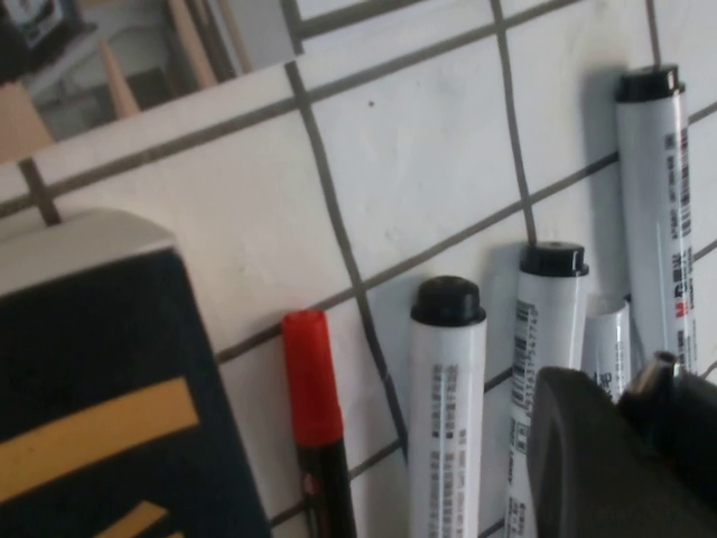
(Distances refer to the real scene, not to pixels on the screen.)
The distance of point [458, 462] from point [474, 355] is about 21 millimeters.
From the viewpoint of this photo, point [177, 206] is 108 millimeters away.
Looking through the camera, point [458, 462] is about 128 millimeters away.
